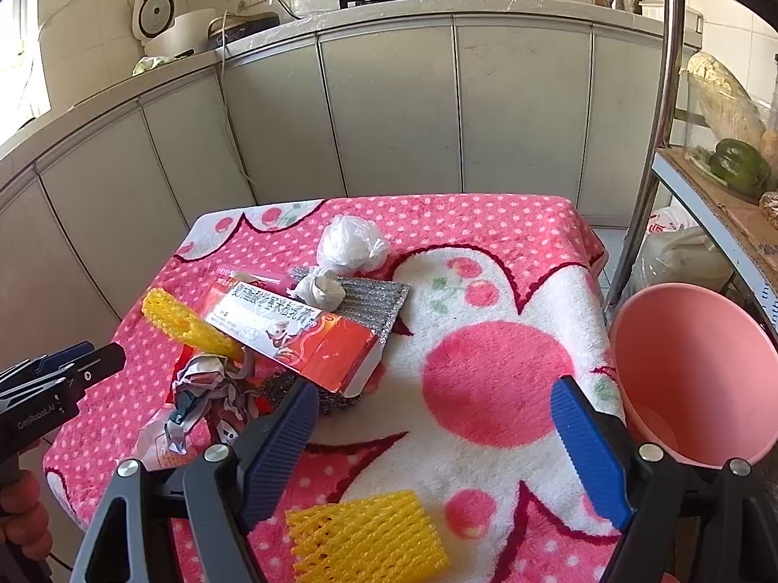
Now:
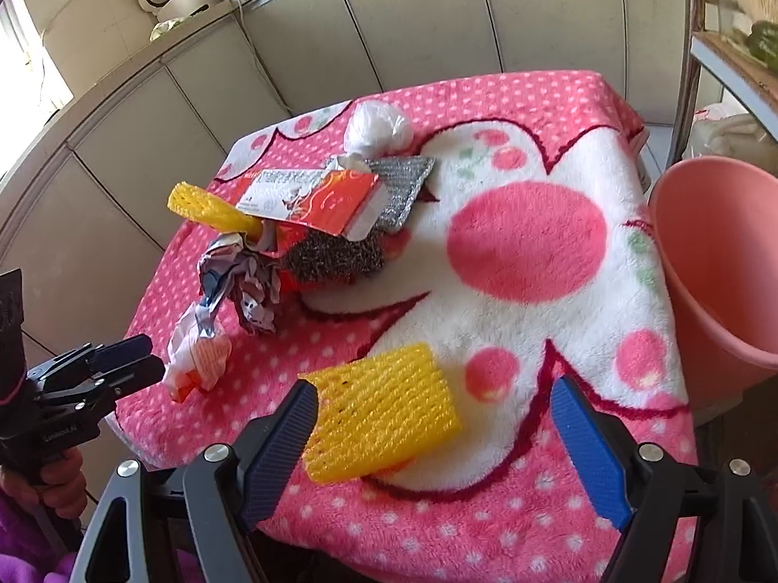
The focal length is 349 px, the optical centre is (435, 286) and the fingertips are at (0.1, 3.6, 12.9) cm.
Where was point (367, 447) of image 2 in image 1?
out of view
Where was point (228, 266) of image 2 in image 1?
[205, 390]
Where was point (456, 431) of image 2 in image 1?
[445, 567]
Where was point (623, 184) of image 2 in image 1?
[592, 328]
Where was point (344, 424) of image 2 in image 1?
[340, 563]
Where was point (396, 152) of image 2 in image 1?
[370, 274]
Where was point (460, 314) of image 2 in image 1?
[438, 456]
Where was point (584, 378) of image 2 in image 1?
[555, 514]
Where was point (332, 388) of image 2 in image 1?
[325, 529]
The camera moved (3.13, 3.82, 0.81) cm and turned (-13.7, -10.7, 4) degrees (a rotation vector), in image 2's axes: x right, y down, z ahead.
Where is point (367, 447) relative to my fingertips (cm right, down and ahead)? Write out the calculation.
In image 1: out of view, so can't triangulate
Estimated depth ≈ 14.4 cm
Right of the camera ≈ -3.1 cm
Down from the camera ≈ 7.3 cm
From the fingertips = (right, down, depth) - fingertips = (-3.1, 7.3, 14.4) - (0.1, 3.6, 12.9) = (-3.2, 3.7, 1.5) cm
If I closed now, would that point be between the fingertips? no
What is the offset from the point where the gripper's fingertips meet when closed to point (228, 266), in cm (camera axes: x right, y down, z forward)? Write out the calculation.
In image 1: (205, 390)
Lens distortion: too large to triangulate
Estimated depth ≈ 19.0 cm
Right of the camera ≈ -13.0 cm
Down from the camera ≈ -1.2 cm
From the fingertips = (right, down, depth) - fingertips = (-13.0, -1.2, 19.0) - (0.1, 3.6, 12.9) = (-13.1, -4.8, 6.1) cm
If I closed now, would that point be between the fingertips? no
